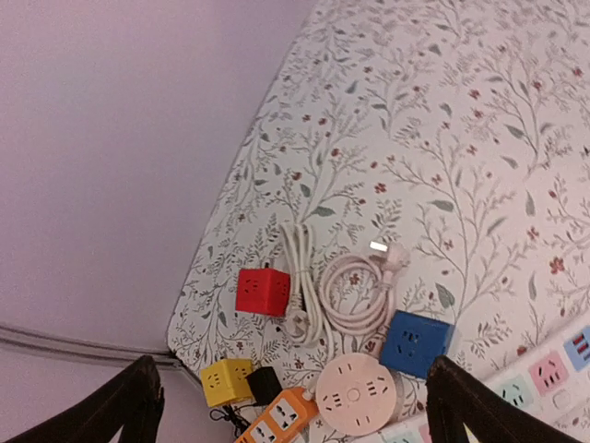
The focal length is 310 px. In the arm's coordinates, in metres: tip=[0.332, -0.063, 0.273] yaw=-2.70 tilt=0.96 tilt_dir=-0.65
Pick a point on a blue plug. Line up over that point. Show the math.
Blue plug: at (418, 339)
Spot straight below the gripper: (423, 344)
Error right in the image: about -0.004 m
Error up in the image: about 0.006 m
Image right, in the arm's axes = (cos(yaw), sin(yaw)) = (cos(-2.70), sin(-2.70)) = (-0.904, -0.427)
Image up, in the arm's axes = (-sin(yaw), cos(yaw)) = (0.427, -0.904)
Move = error right * image right + error up * image up = -0.004 * (-0.904, -0.427) + 0.006 * (0.427, -0.904) = (0.006, -0.004) m
Goal = tip + move = (0.332, -0.063) + (0.006, -0.004) = (0.338, -0.067) m
Distance to move = sqrt(0.006^2 + (-0.004)^2) = 0.007 m
Lined up already (within 0.02 m)? 0.007 < 0.02, so yes
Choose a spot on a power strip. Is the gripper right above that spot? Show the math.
Power strip: at (546, 382)
Spot straight below the gripper: (423, 344)
Error right in the image: about 0.123 m
Error up in the image: about -0.056 m
Image right, in the arm's axes = (cos(yaw), sin(yaw)) = (cos(-2.70), sin(-2.70)) = (-0.904, -0.427)
Image up, in the arm's axes = (-sin(yaw), cos(yaw)) = (0.427, -0.904)
Move = error right * image right + error up * image up = 0.123 * (-0.904, -0.427) + (-0.056) * (0.427, -0.904) = (-0.135, -0.002) m
Goal = tip + move = (0.332, -0.063) + (-0.135, -0.002) = (0.197, -0.065) m
Distance to move = sqrt((-0.135)^2 + (-0.002)^2) = 0.135 m
Lined up (within 0.02 m)? 0.135 >= 0.02, so no
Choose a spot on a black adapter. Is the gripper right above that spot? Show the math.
Black adapter: at (263, 380)
Spot straight below the gripper: (423, 344)
Error right in the image: about -0.222 m
Error up in the image: about -0.049 m
Image right, in the arm's axes = (cos(yaw), sin(yaw)) = (cos(-2.70), sin(-2.70)) = (-0.904, -0.427)
Image up, in the arm's axes = (-sin(yaw), cos(yaw)) = (0.427, -0.904)
Move = error right * image right + error up * image up = -0.222 * (-0.904, -0.427) + (-0.049) * (0.427, -0.904) = (0.180, 0.139) m
Goal = tip + move = (0.332, -0.063) + (0.180, 0.139) = (0.512, 0.076) m
Distance to move = sqrt(0.180^2 + 0.139^2) = 0.227 m
Lined up (within 0.02 m)? 0.227 >= 0.02, so no
